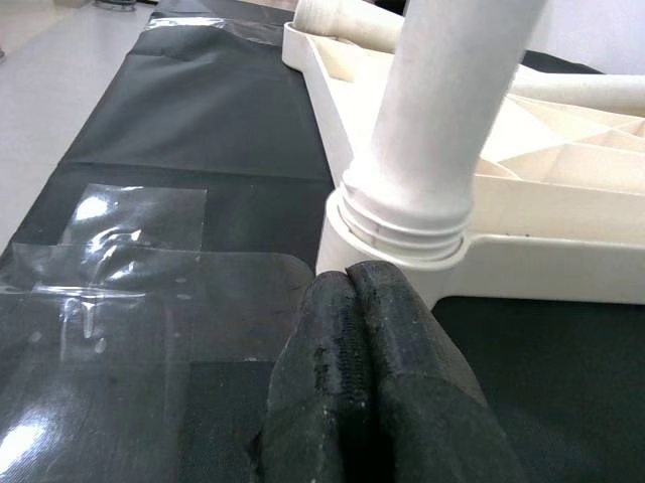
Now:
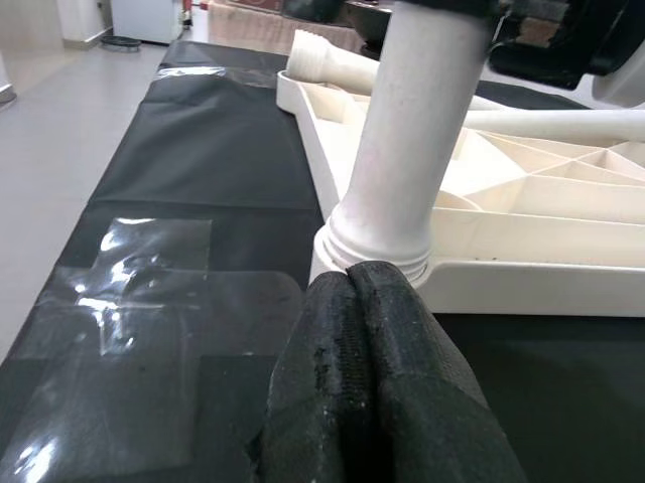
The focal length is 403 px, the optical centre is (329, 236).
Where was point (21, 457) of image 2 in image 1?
out of view
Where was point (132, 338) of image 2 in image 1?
[103, 338]
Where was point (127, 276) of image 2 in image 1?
[101, 256]
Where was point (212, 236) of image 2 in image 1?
[206, 209]
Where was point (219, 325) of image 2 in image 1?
[213, 321]
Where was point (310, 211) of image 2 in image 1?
[321, 181]
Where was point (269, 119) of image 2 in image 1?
[273, 76]
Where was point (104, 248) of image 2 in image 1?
[74, 220]
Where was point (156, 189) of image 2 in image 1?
[142, 152]
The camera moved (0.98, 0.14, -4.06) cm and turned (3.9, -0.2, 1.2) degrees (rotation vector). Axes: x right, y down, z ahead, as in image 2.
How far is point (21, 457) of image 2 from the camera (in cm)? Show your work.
Match in image 1: out of view, so can't triangulate
Depth: about 13.5 cm
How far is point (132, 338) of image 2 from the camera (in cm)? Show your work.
Match in image 1: (103, 338)
Lens distortion: small
Without the rotation = (103, 338) rotated by (-3.9, 0.2, -1.2) degrees = (103, 372)
Parallax in y = 372 - 338 = 34 px
Pixels from centre = 372 - 236 = 136 px
Depth = (focal length * move down - pixels from centre * move ahead) / parallax = (403 * 0.14 - 136 * (-4.06)) / 34 = (56.42 - (-552.16)) / 34 = 608.58 / 34 = 17.9 cm
